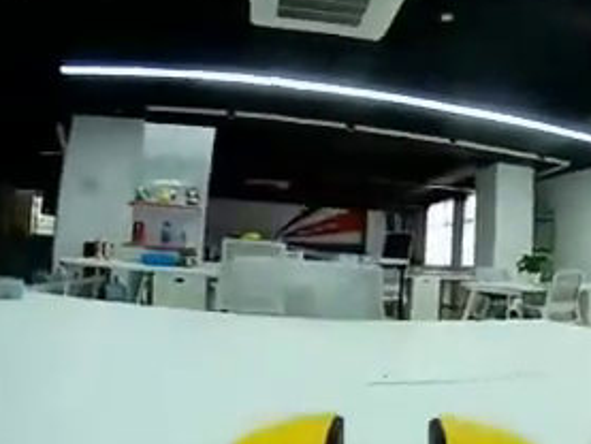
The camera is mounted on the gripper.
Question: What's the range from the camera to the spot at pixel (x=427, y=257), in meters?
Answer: about 5.313 meters

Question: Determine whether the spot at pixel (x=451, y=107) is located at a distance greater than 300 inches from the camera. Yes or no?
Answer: no

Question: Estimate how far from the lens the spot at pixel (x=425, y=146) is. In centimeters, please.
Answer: about 547.1 centimeters

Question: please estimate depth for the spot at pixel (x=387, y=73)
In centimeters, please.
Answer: about 376.0 centimeters

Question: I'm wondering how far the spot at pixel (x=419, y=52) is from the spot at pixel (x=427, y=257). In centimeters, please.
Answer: about 276.8 centimeters

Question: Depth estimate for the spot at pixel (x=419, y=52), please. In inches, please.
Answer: about 130.3 inches

